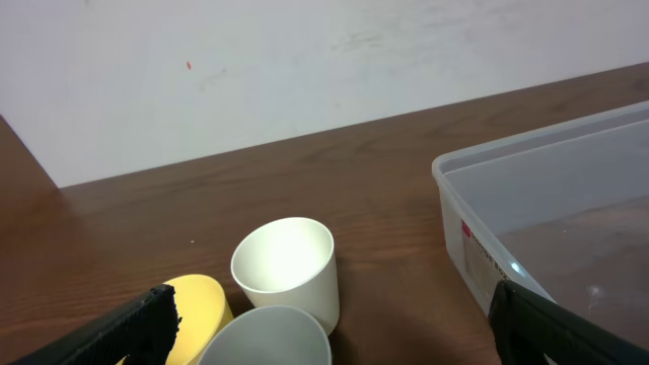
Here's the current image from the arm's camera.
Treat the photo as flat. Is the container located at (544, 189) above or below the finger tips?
above

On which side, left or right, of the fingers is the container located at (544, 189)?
right

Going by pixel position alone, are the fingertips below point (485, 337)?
no

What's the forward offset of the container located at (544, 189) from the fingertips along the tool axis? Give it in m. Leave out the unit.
0.204

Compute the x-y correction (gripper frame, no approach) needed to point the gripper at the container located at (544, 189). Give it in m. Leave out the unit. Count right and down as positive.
0.205, 0.069

